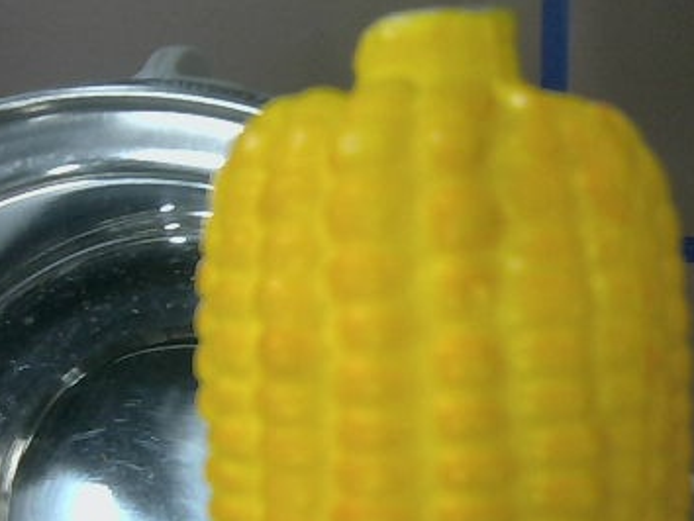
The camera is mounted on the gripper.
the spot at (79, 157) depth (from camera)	0.235 m
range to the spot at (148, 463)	0.306 m
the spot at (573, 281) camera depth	0.097 m
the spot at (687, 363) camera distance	0.105 m
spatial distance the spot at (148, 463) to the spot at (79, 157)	0.119 m
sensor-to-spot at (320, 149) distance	0.103 m
